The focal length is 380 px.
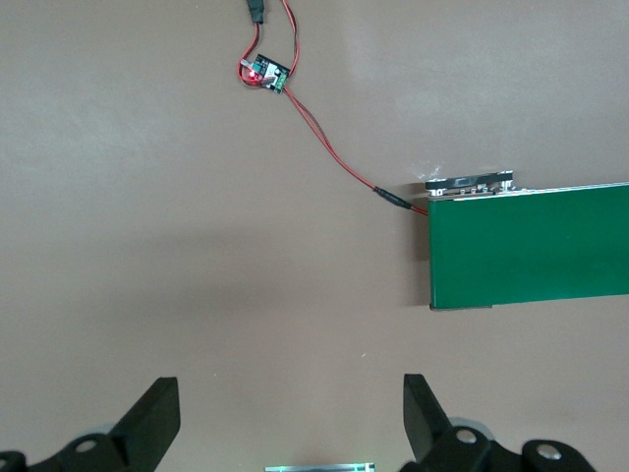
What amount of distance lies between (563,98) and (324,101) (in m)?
0.328

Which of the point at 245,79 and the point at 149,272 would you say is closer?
the point at 245,79

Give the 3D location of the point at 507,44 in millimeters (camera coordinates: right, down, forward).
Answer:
(255, -262, 506)

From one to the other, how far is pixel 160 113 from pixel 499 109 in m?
0.478

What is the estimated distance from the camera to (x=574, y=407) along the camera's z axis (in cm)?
62.3

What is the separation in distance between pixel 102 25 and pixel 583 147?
690 millimetres

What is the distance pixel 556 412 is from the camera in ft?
2.055

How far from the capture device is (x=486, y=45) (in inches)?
19.98

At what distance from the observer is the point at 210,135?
548 millimetres

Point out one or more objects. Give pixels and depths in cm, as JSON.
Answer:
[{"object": "belt", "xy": [532, 246], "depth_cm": 49.3}]

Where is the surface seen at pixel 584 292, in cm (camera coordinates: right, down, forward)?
(35.3, 6.9, 50.0)

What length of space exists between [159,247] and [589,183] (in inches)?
25.34

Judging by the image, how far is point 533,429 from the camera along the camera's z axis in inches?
24.99

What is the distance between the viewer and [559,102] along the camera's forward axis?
1.705 feet

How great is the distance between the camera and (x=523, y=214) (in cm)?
48.6

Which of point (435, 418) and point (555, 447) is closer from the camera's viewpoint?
point (555, 447)

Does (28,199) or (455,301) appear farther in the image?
(28,199)

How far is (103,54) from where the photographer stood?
52.8cm
